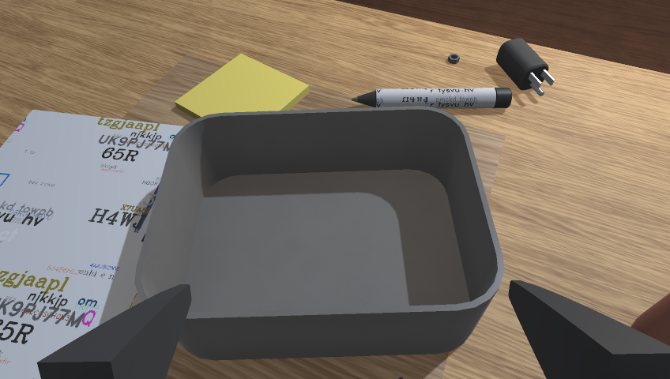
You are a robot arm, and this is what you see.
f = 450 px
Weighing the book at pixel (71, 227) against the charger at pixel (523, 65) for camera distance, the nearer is the book.
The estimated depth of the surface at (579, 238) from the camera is thirty-one centimetres.
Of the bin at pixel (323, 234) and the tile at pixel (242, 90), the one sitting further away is the tile.
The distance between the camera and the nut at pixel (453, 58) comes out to forty-three centimetres.
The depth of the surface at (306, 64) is forty-four centimetres.
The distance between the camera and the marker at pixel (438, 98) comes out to thirty-eight centimetres.
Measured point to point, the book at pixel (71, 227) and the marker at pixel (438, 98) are thirty centimetres apart.
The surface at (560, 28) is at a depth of one hundred sixty-six centimetres.
